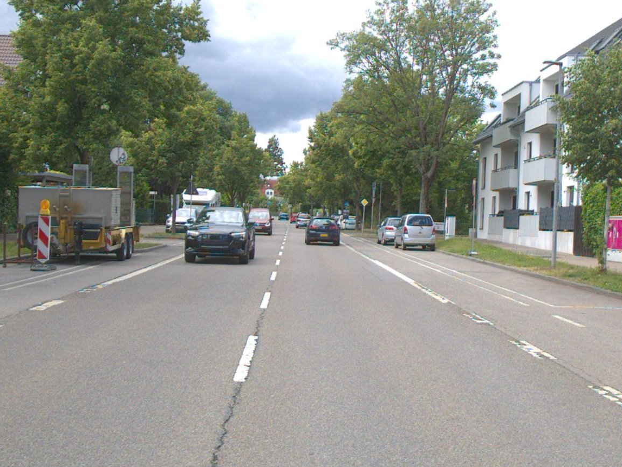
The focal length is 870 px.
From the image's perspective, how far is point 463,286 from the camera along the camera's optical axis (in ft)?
65.5

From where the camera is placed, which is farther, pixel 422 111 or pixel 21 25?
pixel 422 111

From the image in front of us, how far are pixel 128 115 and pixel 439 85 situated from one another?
98.1 feet

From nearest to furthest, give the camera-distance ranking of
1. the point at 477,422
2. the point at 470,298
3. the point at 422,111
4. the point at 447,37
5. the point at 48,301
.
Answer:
the point at 477,422
the point at 48,301
the point at 470,298
the point at 447,37
the point at 422,111

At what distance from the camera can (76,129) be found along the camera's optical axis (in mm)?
35285

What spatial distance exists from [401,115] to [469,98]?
13.8 ft

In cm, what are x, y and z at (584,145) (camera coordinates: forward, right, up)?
(2217, 701, 215)

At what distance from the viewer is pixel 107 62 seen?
30365 millimetres

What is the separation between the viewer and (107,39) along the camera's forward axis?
32.3m

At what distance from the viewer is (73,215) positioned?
24.0m

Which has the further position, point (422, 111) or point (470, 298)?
point (422, 111)

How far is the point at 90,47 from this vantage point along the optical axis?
31.2 m

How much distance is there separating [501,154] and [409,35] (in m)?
11.9

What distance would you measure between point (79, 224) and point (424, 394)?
17736 millimetres

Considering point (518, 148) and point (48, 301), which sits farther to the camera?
point (518, 148)

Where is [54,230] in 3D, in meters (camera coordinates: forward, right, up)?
(23.98, -7.03, 0.08)

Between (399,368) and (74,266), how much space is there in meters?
16.4

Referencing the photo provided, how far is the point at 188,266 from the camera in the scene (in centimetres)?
2497

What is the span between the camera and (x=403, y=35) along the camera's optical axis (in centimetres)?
5054

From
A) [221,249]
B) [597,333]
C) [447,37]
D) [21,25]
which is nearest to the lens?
[597,333]

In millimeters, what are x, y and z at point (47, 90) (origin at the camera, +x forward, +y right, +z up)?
(31619, -9556, 4920)

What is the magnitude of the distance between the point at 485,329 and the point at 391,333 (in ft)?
5.29

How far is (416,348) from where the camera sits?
10.3m
